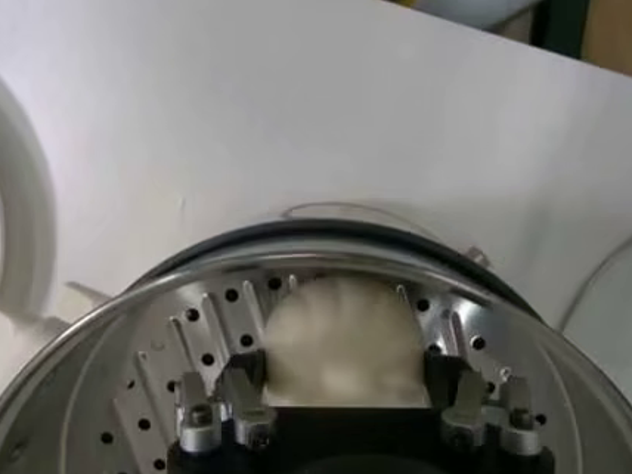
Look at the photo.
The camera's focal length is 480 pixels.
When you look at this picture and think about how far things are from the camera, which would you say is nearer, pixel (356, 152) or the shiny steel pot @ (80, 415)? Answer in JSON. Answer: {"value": "shiny steel pot @ (80, 415)"}
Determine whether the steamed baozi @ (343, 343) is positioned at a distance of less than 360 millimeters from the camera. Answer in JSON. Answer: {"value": true}
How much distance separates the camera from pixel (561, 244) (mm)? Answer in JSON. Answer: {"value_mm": 381}
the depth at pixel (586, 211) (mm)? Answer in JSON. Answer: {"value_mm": 376}
